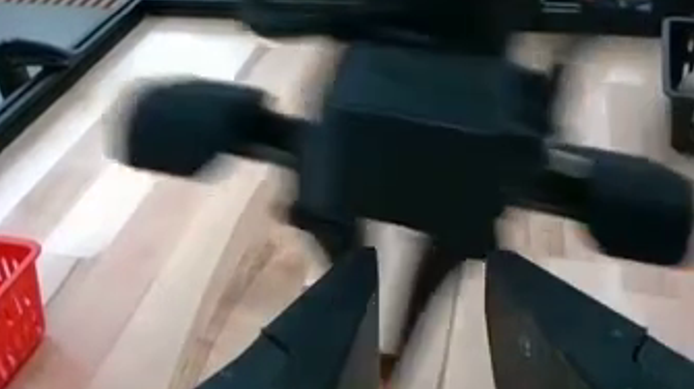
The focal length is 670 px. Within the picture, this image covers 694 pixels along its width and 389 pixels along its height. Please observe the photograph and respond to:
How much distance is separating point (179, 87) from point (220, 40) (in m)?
0.427

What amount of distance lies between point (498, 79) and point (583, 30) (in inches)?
18.32

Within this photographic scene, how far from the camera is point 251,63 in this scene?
1.929 ft

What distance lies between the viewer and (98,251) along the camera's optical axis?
0.423m

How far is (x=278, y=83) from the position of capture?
55.9 cm

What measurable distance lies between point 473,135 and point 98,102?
47.6 cm

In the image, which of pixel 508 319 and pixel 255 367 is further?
pixel 508 319

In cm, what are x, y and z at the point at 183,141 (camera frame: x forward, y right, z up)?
(21.3, -5.1, 1.7)

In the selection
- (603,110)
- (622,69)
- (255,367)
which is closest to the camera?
(255,367)

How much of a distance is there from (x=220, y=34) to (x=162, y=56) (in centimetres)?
6.0

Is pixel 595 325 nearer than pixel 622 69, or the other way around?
pixel 595 325

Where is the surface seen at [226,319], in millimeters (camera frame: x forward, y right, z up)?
(373, -65, -68)

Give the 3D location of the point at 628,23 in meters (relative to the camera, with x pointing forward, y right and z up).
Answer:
(0.564, 0.244, 0.148)

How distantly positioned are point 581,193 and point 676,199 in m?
0.028

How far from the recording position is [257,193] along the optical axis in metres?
0.452

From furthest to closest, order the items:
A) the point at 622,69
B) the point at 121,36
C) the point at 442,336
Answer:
the point at 121,36, the point at 622,69, the point at 442,336

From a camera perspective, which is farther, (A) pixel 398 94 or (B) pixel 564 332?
(A) pixel 398 94

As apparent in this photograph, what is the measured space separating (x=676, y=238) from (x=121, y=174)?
0.386 metres

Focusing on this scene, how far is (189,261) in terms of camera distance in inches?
16.12

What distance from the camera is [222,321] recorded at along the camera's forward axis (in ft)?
1.220

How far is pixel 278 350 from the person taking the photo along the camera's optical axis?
0.235 ft

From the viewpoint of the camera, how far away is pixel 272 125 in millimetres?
229

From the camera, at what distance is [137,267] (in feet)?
1.342
